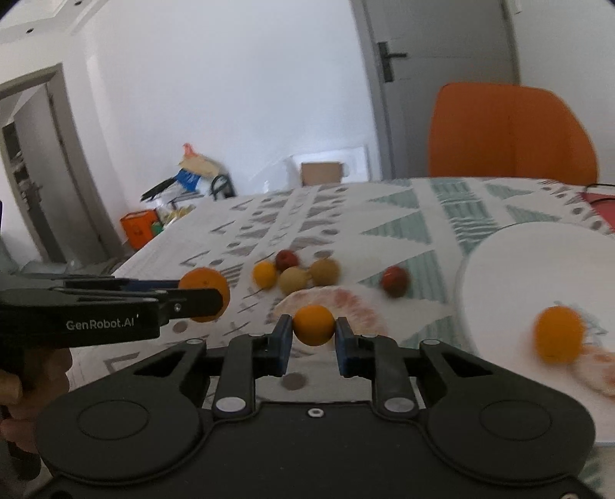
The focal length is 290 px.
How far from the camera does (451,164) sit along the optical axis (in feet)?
1.809

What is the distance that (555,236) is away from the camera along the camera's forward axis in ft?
0.616

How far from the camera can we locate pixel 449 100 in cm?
53.9

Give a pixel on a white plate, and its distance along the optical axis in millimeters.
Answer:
(511, 265), 189 millimeters

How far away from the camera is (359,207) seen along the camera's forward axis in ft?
1.218

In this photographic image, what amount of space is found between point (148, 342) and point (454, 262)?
294 mm

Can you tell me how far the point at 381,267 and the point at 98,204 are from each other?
2.803 metres

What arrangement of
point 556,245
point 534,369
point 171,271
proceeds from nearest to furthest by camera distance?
1. point 534,369
2. point 556,245
3. point 171,271

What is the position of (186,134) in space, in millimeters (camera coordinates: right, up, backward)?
(-903, 833, -1746)

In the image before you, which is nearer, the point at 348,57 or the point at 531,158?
the point at 531,158

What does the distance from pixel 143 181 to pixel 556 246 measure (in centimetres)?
257.0

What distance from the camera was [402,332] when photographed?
191 mm

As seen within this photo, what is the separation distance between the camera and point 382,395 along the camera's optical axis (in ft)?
0.199

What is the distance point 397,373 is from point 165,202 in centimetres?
217.6

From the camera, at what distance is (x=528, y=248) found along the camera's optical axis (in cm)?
19.3

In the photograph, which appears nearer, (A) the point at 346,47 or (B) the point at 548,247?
(B) the point at 548,247

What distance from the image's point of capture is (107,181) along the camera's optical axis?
2070 mm

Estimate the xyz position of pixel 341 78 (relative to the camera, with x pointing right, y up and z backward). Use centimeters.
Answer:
(13.9, 95.8, -135.3)
